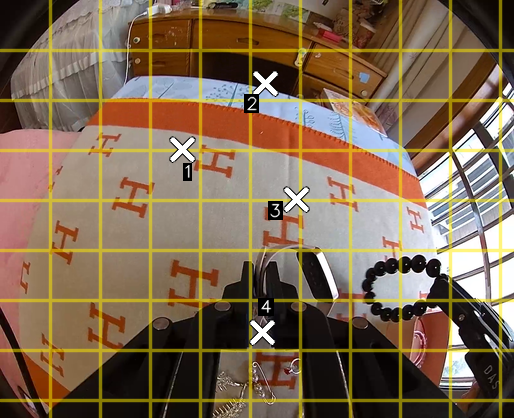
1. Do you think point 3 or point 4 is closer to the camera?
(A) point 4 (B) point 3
(A)
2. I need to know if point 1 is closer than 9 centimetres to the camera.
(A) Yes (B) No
(B)
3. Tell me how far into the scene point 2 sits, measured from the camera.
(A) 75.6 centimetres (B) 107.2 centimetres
(A)
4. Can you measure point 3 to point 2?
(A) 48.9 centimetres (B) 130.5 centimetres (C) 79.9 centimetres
(C)
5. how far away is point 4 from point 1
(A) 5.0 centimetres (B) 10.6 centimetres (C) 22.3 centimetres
(C)
